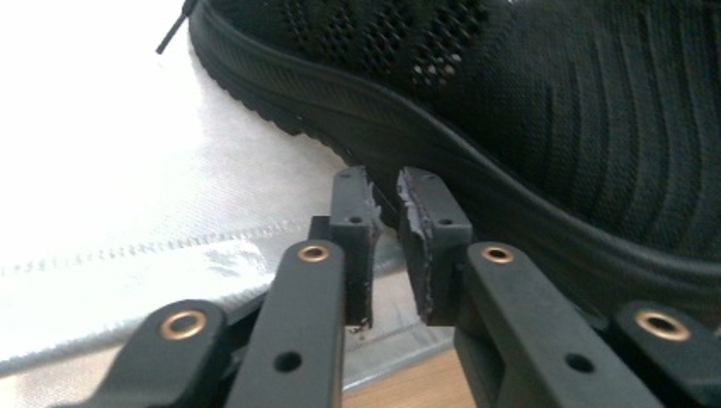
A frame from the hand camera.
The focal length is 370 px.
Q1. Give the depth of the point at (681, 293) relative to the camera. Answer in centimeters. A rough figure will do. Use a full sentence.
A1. The range from the camera to the point at (681, 293) is 9cm.

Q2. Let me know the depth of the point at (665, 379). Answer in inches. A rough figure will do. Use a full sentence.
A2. From where the picture was taken, the point at (665, 379) is about 2in away.

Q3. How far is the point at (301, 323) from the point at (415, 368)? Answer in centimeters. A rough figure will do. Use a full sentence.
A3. In the real scene, the point at (301, 323) and the point at (415, 368) are separated by 28cm, point to point.

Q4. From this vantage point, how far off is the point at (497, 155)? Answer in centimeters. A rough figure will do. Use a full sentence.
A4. The distance from the camera to the point at (497, 155) is 12cm.

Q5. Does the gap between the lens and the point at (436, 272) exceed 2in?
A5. Yes

